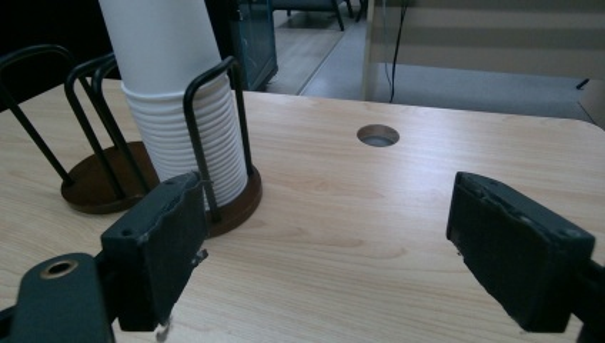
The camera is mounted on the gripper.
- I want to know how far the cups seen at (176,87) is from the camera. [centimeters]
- Estimated at 20.2 cm.
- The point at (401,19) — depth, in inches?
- Depth: 50.1 in.
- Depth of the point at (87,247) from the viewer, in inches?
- 10.1 in from the camera.
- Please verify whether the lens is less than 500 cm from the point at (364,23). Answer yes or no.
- yes
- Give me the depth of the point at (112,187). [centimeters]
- I'd say 28.0 cm.
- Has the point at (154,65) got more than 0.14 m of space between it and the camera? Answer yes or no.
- yes
